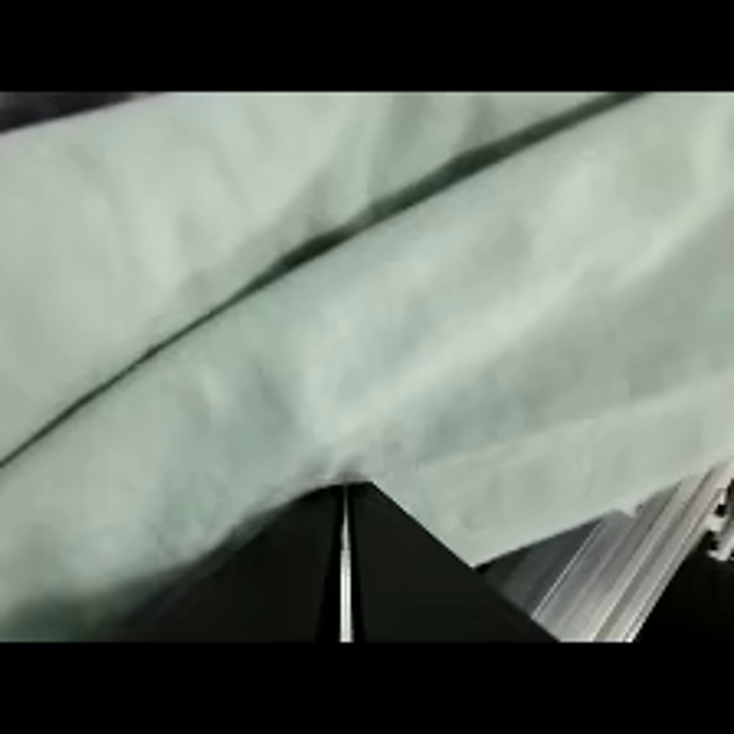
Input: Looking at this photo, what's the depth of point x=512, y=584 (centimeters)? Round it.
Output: 35 cm.
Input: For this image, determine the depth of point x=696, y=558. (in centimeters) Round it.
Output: 46 cm.
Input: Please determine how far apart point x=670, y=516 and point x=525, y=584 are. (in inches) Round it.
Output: 6 in.
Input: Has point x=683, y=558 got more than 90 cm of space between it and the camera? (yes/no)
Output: No.
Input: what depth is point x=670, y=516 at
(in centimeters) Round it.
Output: 47 cm.
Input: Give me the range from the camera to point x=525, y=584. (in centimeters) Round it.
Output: 36 cm.
